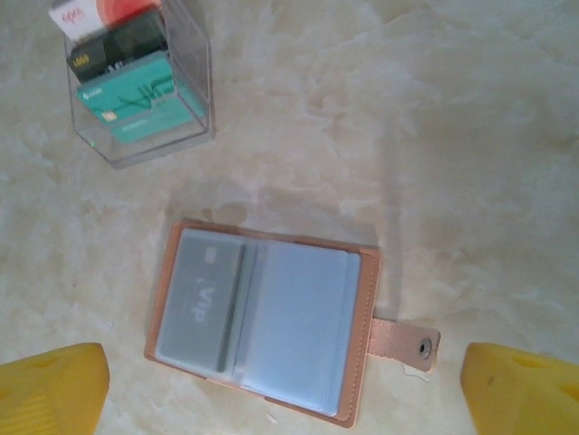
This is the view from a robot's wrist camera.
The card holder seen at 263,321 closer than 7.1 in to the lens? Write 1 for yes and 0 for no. 0
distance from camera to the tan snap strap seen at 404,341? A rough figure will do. approximately 8 in
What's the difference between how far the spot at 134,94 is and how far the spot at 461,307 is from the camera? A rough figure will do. approximately 3 in
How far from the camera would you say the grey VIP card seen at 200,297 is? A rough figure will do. approximately 11 in
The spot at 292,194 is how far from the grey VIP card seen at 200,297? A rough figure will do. approximately 4 in
